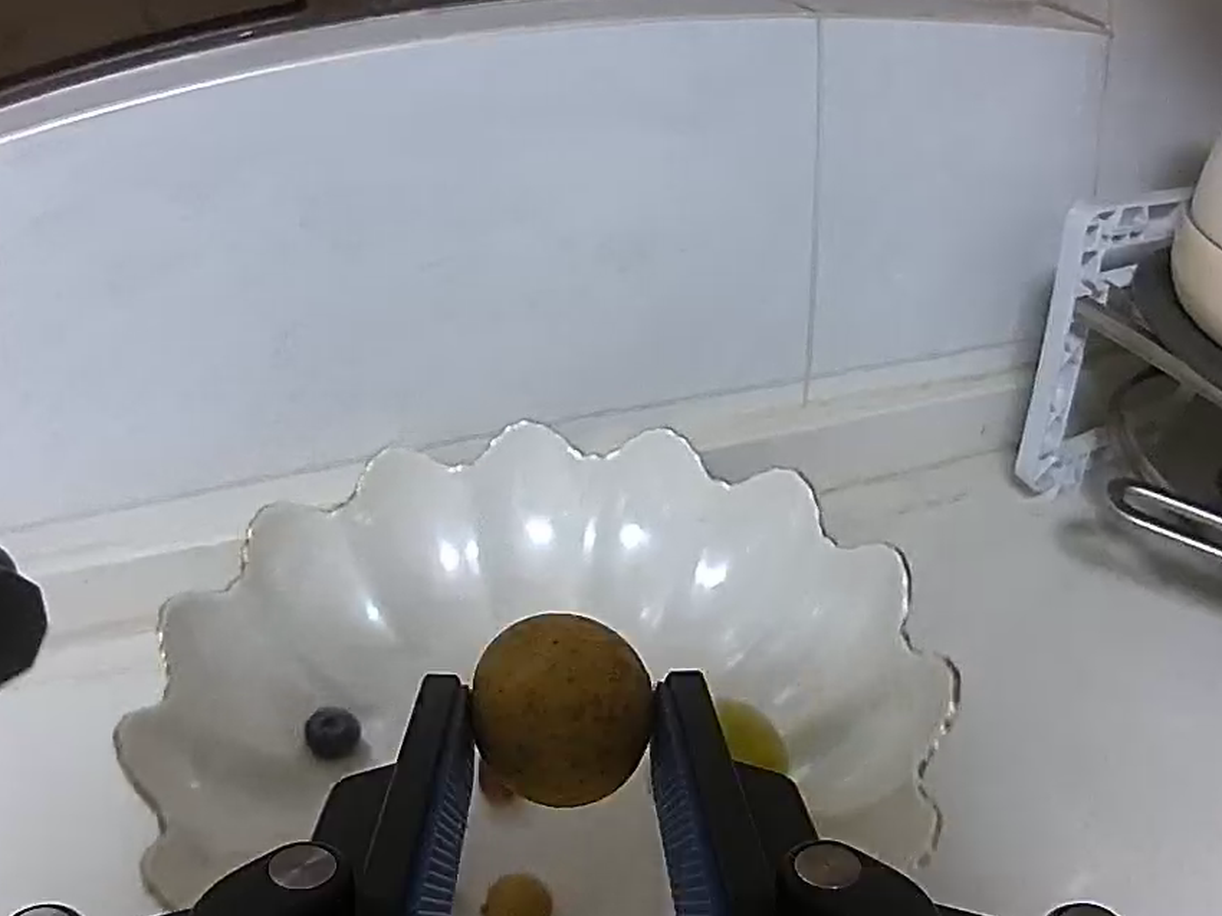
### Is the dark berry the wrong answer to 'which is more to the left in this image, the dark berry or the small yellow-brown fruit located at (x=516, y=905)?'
no

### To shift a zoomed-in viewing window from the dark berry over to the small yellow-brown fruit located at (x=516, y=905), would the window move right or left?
right

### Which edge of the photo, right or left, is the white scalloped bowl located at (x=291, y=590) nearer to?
left

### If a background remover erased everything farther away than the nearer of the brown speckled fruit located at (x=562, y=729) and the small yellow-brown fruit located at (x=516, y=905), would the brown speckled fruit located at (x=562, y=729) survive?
yes

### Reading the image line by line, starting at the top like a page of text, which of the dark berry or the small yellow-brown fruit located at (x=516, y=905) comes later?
the small yellow-brown fruit

